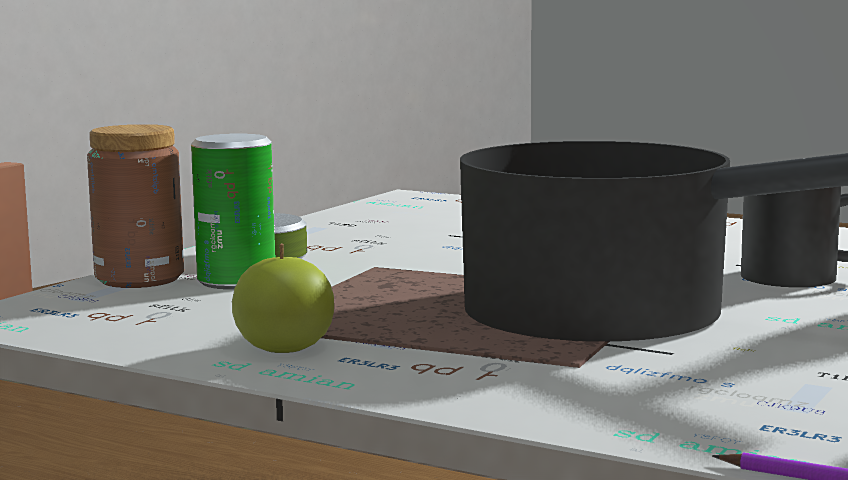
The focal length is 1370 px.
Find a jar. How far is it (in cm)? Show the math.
Position in the image: (135, 205)
Edge pixels: (131, 125), (140, 287)
Size in pixels = sqrt((140 - 131)**2 + (287 - 125)**2) = 162 px
Real size ~ 13.4 cm
Distance from the camera = focal length * real size / size in pixels = 1370 * 13.4 / 162 = 113.3 cm
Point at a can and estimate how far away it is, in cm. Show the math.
Position in the image: (232, 206)
Edge pixels: (194, 212), (273, 209)
Size in pixels = sqrt((273 - 194)**2 + (212 - 209)**2) = 79 px
Real size ~ 6.4 cm
Distance from the camera = focal length * real size / size in pixels = 1370 * 6.4 / 79 = 111.0 cm
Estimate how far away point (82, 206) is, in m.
4.49
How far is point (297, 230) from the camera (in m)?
1.22
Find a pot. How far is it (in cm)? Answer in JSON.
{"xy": [608, 234], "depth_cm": 93.4}
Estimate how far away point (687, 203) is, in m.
0.95
